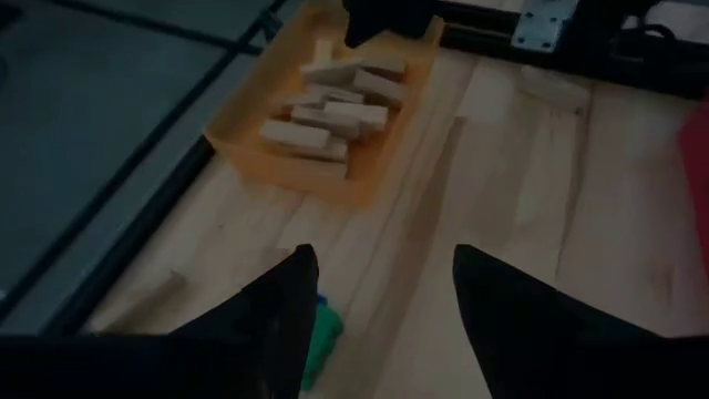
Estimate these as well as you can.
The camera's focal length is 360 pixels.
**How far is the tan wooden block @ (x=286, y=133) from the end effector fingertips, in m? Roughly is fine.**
I estimate 0.30 m.

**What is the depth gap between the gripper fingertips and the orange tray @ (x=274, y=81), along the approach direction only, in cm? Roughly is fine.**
Roughly 37 cm.

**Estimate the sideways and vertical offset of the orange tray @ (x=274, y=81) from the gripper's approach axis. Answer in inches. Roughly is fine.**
It's 4 in left and 2 in up.

